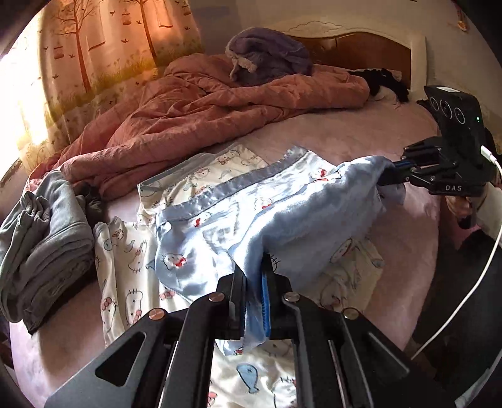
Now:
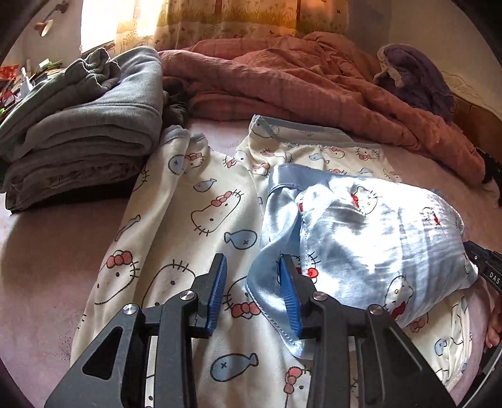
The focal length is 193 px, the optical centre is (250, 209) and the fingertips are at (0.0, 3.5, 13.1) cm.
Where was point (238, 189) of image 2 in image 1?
[144, 239]
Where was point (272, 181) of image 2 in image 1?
[156, 226]
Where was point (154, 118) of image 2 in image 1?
[85, 227]
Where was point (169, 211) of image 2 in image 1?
[116, 269]
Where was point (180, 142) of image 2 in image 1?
[104, 233]
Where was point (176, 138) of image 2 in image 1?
[101, 232]
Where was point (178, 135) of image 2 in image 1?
[101, 229]
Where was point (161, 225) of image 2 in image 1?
[116, 277]
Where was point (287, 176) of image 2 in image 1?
[161, 218]
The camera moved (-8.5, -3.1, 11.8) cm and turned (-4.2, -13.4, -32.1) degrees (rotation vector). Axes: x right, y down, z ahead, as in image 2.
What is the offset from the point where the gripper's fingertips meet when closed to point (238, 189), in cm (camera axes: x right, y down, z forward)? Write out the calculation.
Same point in image 1: (144, 239)
Lens distortion: too large to triangulate
Estimated depth ≈ 18.2 cm
Right of the camera = (x − centre x) × depth ÷ focal length = (238 − 250) × 18.2 ÷ 193 = -1.1 cm
Down from the camera = (y − centre y) × depth ÷ focal length = (189 − 209) × 18.2 ÷ 193 = -1.9 cm
Offset = (right, down, depth) − fingertips = (-1.1, -1.9, 18.2) − (0.0, 3.5, 13.1) = (-1.1, -5.4, 5.1) cm
Between the fingers? no
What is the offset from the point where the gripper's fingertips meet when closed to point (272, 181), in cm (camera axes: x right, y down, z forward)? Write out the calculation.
Same point in image 1: (156, 226)
Lens distortion: too large to triangulate
Estimated depth ≈ 17.3 cm
Right of the camera = (x − centre x) × depth ÷ focal length = (272 − 250) × 17.3 ÷ 193 = 2.0 cm
Down from the camera = (y − centre y) × depth ÷ focal length = (181 − 209) × 17.3 ÷ 193 = -2.5 cm
Offset = (right, down, depth) − fingertips = (2.0, -2.5, 17.3) − (0.0, 3.5, 13.1) = (2.0, -6.0, 4.2) cm
Between the fingers? no
